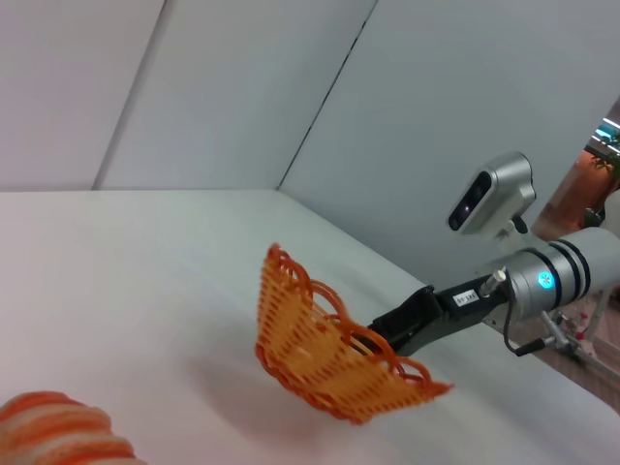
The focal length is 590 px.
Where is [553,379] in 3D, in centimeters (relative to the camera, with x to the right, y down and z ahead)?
(33.0, 19.1, 78.7)

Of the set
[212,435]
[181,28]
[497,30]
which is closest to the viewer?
[212,435]

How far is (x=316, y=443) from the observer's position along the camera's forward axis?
1.348 feet

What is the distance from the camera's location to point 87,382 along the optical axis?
0.355 meters

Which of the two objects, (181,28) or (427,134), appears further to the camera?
(427,134)

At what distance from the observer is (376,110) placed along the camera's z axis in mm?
901

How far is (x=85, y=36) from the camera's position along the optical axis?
48.3cm

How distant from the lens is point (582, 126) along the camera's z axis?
824mm

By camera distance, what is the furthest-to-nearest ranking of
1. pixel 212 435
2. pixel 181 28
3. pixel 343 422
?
pixel 181 28
pixel 343 422
pixel 212 435

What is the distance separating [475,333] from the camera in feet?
2.619

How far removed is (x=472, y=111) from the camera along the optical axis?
86.1cm

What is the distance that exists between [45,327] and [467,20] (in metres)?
0.704

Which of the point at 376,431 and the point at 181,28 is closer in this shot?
the point at 376,431

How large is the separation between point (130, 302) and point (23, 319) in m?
0.089

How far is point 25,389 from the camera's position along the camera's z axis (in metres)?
0.325

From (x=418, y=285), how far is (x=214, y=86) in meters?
0.421

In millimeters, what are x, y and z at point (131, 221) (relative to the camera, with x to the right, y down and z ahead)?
(-171, -14, 587)

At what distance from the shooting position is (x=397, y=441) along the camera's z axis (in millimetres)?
464

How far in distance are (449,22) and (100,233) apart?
58.4 cm

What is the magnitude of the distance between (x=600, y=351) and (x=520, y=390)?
3.451 m

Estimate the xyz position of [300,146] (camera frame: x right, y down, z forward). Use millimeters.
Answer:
(-4, -142, 945)

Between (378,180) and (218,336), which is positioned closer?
(218,336)

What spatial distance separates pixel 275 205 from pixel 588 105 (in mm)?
457
